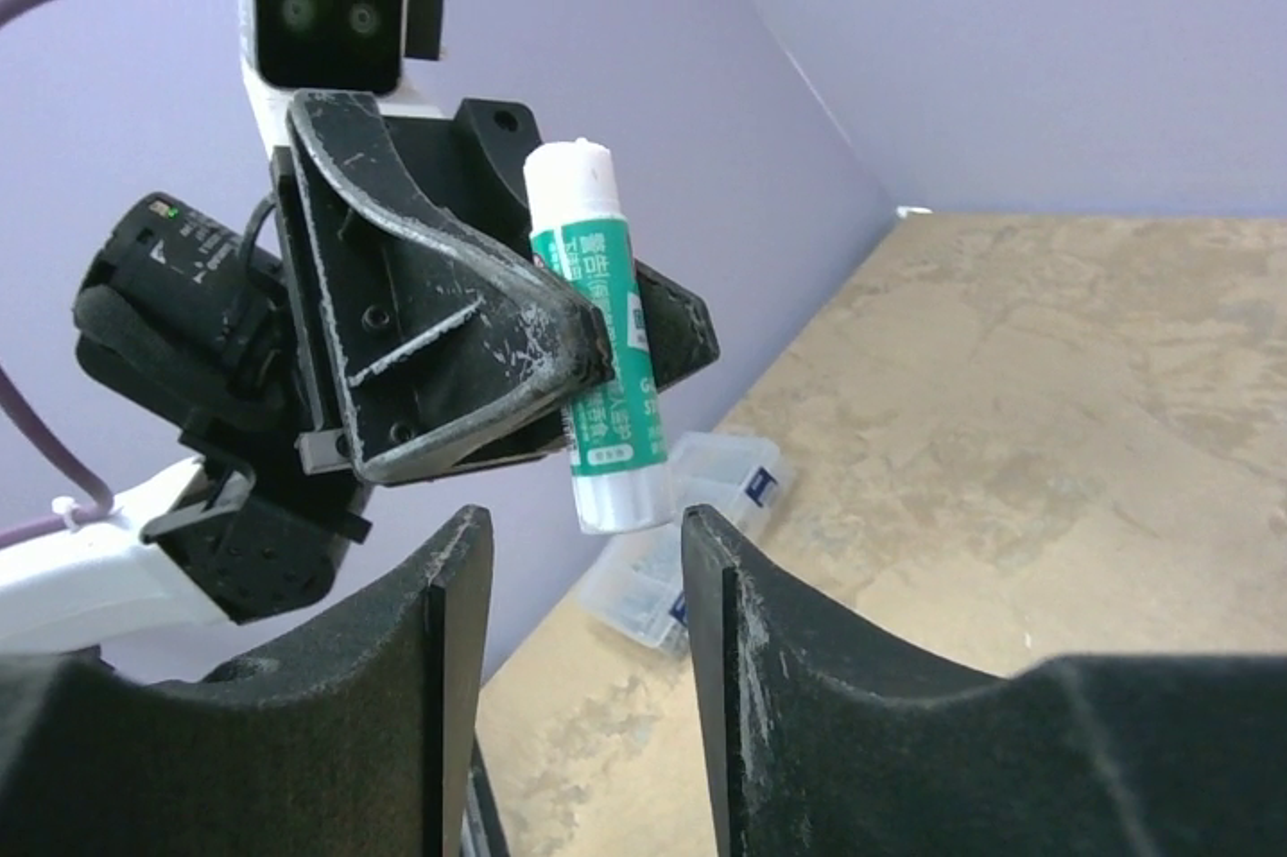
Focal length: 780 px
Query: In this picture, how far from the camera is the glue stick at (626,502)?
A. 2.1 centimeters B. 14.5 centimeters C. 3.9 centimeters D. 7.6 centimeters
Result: B
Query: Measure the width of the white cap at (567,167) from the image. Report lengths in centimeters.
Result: 1.7 centimeters
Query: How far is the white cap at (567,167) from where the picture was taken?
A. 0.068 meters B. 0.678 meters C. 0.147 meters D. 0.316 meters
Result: C
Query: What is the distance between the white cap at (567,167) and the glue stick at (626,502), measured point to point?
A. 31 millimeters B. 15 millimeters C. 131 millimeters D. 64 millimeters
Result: D
